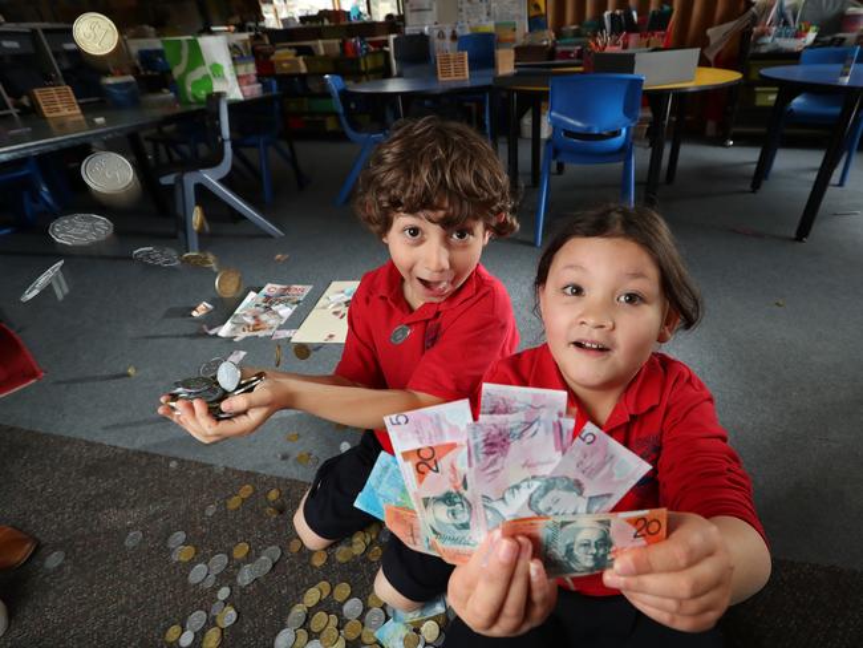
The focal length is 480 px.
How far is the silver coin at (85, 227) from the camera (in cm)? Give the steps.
Edge pixels: (48, 230), (114, 230)
True size ≈ 20.1 cm
Size in pixels = 114 − 48 = 66 px
Distance = focal length × true size / size in pixels = 480 × 20.1 / 66 = 146.2 cm
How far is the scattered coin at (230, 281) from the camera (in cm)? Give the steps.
Edge pixels: (228, 268), (228, 298)
True size ≈ 15.0 cm
Size in pixels = 298 − 268 = 30 px
Distance = focal length × true size / size in pixels = 480 × 15.0 / 30 = 240.0 cm
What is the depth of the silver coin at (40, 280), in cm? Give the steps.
Edge pixels: (20, 301), (64, 261)
True size ≈ 22.1 cm
Size in pixels = √((64 − 20)² + (301 − 261)²) = 59 px
Distance = focal length × true size / size in pixels = 480 × 22.1 / 59 = 179.8 cm
